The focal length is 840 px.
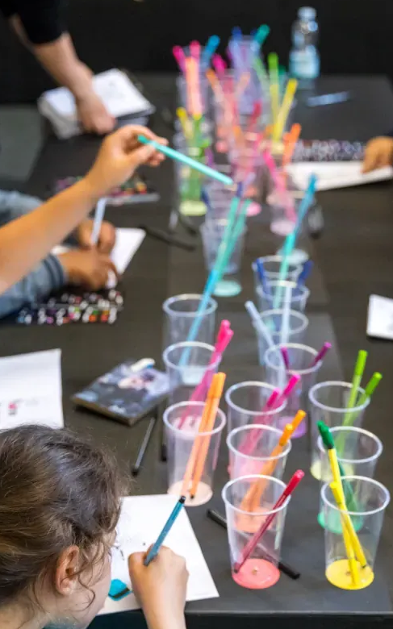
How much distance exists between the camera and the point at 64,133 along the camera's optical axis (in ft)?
7.86

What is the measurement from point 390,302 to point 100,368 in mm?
581

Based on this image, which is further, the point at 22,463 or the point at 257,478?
the point at 257,478

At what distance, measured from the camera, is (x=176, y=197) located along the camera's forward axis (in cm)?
208

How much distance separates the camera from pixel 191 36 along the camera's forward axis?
3.99 meters

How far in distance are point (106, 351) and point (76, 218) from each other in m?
0.24

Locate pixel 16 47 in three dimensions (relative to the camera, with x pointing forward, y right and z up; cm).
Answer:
(402, -86, 127)

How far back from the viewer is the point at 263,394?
129cm

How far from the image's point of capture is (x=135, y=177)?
215 centimetres

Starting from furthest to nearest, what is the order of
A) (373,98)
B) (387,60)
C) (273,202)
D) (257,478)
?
(387,60) > (373,98) > (273,202) > (257,478)

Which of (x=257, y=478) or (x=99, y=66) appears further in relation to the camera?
(x=99, y=66)

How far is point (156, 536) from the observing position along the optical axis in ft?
3.59

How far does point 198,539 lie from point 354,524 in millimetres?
201

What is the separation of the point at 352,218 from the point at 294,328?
2.06ft

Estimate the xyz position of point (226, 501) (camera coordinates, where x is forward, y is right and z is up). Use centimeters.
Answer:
(102, 4, -23)

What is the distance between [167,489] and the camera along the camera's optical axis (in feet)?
3.85

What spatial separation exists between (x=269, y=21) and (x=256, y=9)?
3.3 inches

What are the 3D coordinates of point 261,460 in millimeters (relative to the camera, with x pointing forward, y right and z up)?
(1089, 85, -189)

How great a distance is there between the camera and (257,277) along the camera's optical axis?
1706mm

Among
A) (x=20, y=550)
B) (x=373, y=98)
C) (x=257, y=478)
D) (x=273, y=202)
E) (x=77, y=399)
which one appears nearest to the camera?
(x=20, y=550)

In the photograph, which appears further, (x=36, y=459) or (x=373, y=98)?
(x=373, y=98)

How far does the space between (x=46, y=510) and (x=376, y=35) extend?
3.57 m

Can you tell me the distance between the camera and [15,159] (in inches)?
152
